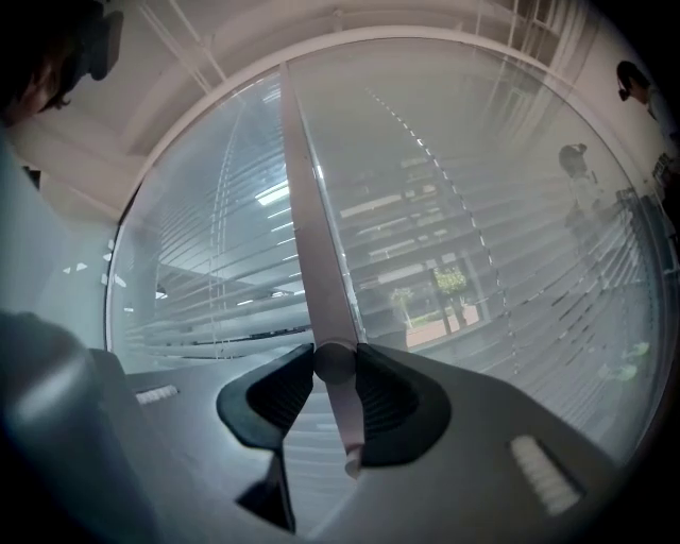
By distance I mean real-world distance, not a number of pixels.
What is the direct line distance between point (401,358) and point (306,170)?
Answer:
17.8 cm
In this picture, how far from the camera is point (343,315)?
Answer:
11.4 cm
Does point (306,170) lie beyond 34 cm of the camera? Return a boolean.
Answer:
false
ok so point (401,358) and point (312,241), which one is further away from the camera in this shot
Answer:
point (312,241)
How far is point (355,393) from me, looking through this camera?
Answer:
9.8 cm
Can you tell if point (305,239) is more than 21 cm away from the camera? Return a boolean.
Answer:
false
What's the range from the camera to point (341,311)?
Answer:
11.5 cm
